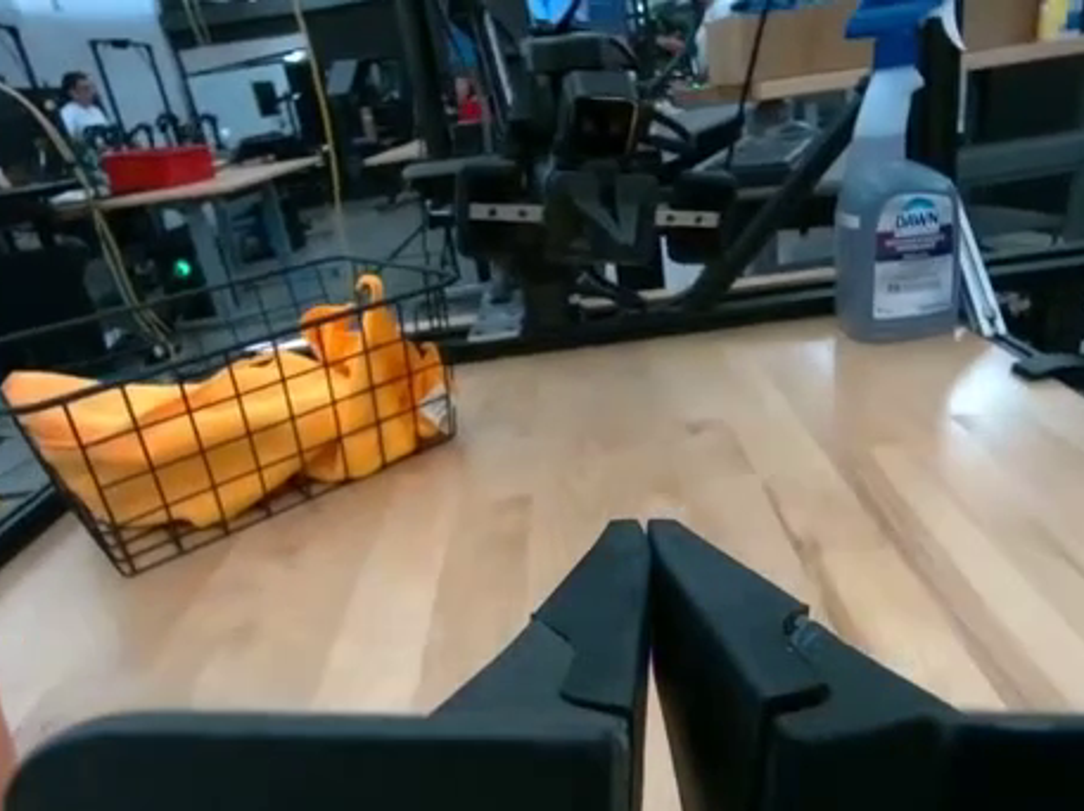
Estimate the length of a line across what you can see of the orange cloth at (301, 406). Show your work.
Real size ≈ 24.7 cm
Endpoints: (72, 491), (437, 356)
Apparent size = √((437 - 72)² + (491 - 356)²) = 389 px
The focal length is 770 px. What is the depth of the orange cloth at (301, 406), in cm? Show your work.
Depth = focal length × real size / apparent size = 770 × 24.7 / 389 = 48.9 cm
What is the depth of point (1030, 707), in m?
0.292
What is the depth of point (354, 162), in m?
5.283
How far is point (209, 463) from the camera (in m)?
0.481
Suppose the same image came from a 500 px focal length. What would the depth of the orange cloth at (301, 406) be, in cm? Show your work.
Depth = focal length × real size / apparent size = 500 × 24.7 / 389 = 31.7 cm
